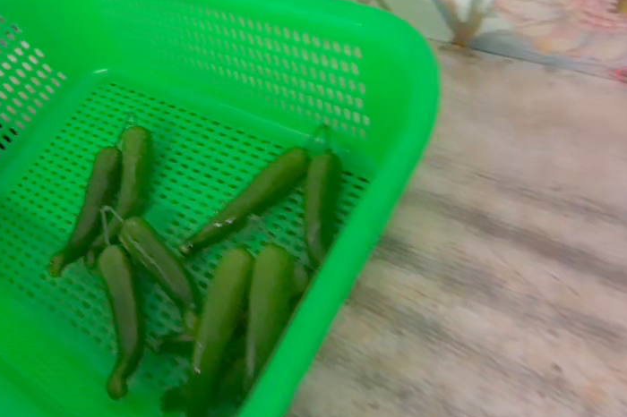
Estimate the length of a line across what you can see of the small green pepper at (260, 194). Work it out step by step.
True size ≈ 8.9 cm
Edge pixels: (203, 247), (306, 153)
Size in the image = √((306 - 203)² + (247 - 153)²) = 139 px
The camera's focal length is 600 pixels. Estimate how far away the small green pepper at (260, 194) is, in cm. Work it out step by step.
Depth = focal length · true size / size in the image = 600 · 8.9 / 139 = 38.4 cm
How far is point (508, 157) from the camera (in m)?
0.39
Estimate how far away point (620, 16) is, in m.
0.35
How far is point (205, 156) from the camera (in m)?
0.44
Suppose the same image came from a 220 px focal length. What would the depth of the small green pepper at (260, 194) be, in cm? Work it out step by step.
Depth = focal length · true size / size in the image = 220 · 8.9 / 139 = 14.1 cm
